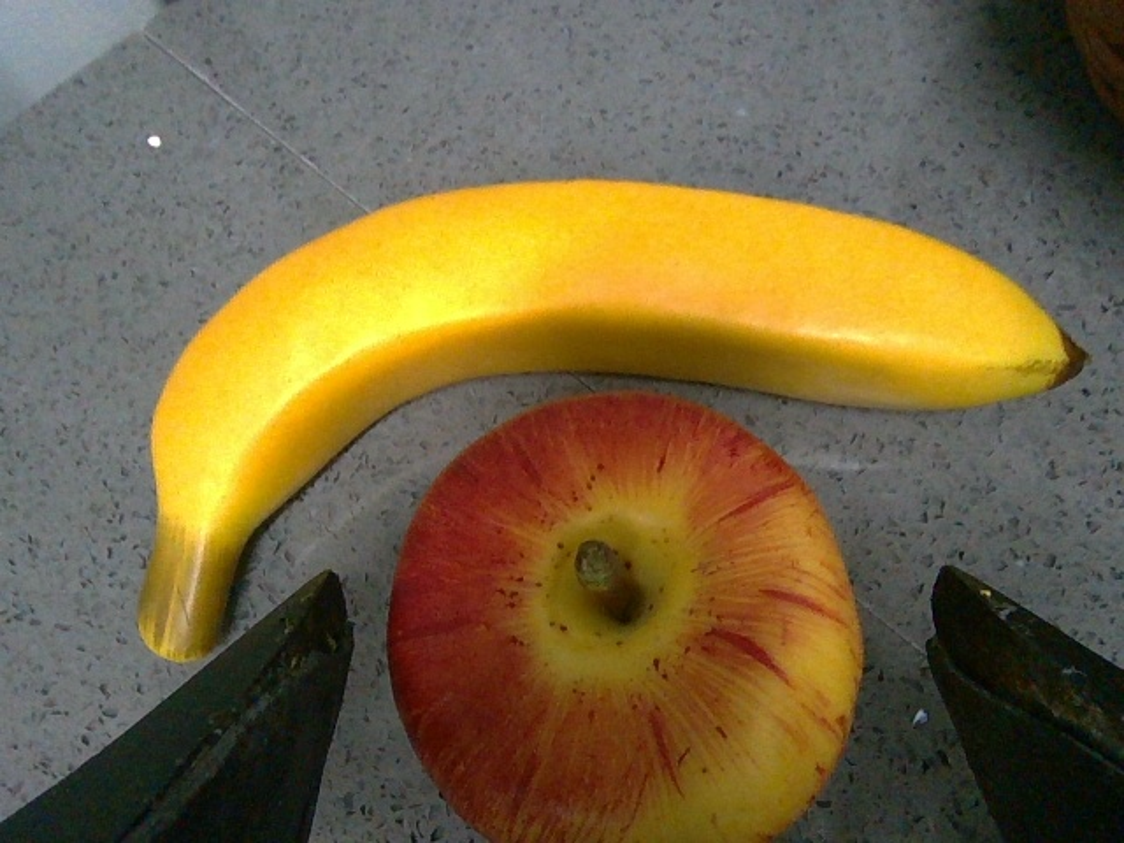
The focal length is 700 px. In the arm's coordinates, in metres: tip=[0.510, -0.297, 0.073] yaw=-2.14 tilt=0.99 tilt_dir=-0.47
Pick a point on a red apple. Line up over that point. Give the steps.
Red apple: pixel (624, 615)
Going straight down, the gripper lands at: (623, 579)
Offset right in the image ≈ 0.000 m
Offset up in the image ≈ -0.008 m
Image right, in the arm's axes = (cos(yaw), sin(yaw)) = (cos(-2.14), sin(-2.14)) = (-0.539, -0.842)
Image up, in the arm's axes = (-sin(yaw), cos(yaw)) = (0.842, -0.539)
Move = offset right × image right + offset up × image up = 0.000 × (-0.539, -0.842) + (-0.008) × (0.842, -0.539) = (-0.007, 0.004) m
Goal = tip + move = (0.510, -0.297) + (-0.007, 0.004) = (0.503, -0.293) m
Length of the move = √((-0.007)² + 0.004²) = 0.008 m
Lined up already (within 0.02 m)? 0.008 < 0.02, so yes
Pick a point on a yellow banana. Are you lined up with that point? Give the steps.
Yellow banana: pixel (582, 306)
Going straight down, the gripper lands at: (623, 579)
Offset right in the image ≈ -0.006 m
Offset up in the image ≈ 0.056 m
Image right, in the arm's axes = (cos(yaw), sin(yaw)) = (cos(-2.14), sin(-2.14)) = (-0.539, -0.842)
Image up, in the arm's axes = (-sin(yaw), cos(yaw)) = (0.842, -0.539)
Move = offset right × image right + offset up × image up = -0.006 × (-0.539, -0.842) + 0.056 × (0.842, -0.539) = (0.050, -0.025) m
Goal = tip + move = (0.510, -0.297) + (0.050, -0.025) = (0.560, -0.322) m
Length of the move = √(0.050² + (-0.025)²) = 0.056 m
Lined up (within 0.02 m)? 0.056 ≥ 0.02, so no
